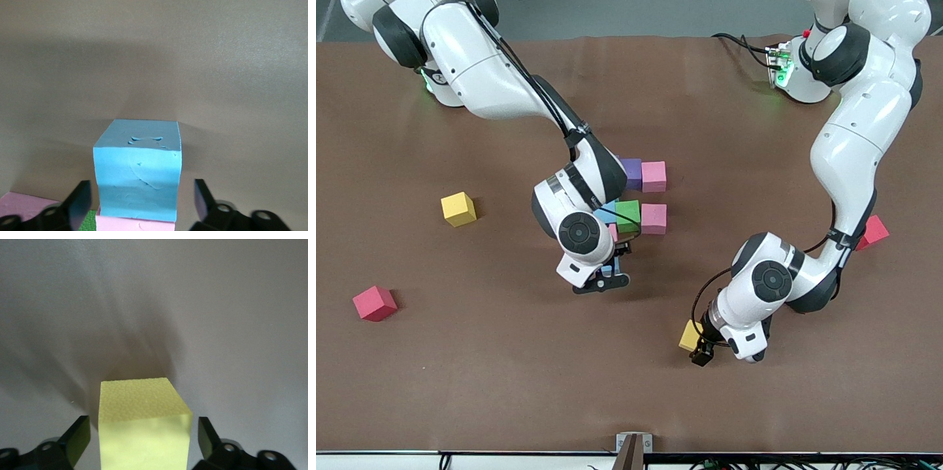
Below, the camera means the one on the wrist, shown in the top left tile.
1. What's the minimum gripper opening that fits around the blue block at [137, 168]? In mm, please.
59 mm
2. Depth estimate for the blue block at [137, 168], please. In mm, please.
125 mm
